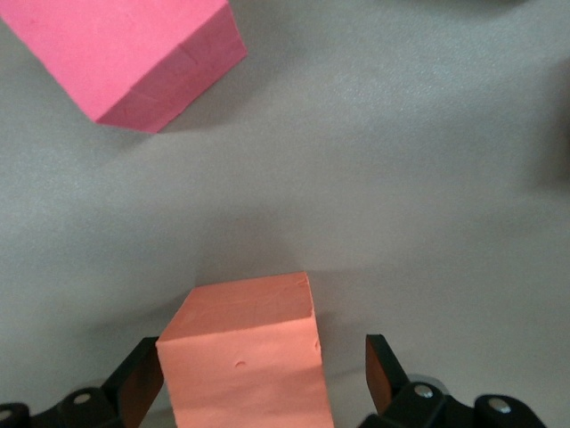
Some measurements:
Quick one: pixel (174, 334) or pixel (496, 273), which is farther out from the camera? Answer in a sentence.
Answer:
Ranking pixel (496, 273) and pixel (174, 334) by depth, the farther comes out as pixel (496, 273).
How far away from the viewer does pixel (431, 390) sit? Report lengths in centimeters. Answer in a sentence.
Answer:
The estimated depth of pixel (431, 390) from the camera is 10.2 cm.
How much farther off is pixel (460, 104) than pixel (132, 378)? Report lengths in centimeters. Answer in a sentence.
Answer:
The distance from the camera to pixel (460, 104) minus the distance to pixel (132, 378) comes out to 5.4 cm.
I need to know: is pixel (436, 102) over 9 cm from the camera? (Y/N)
Answer:
Y
Pixel (11, 275): less than 50 cm from camera? (Y/N)
Answer:
Y
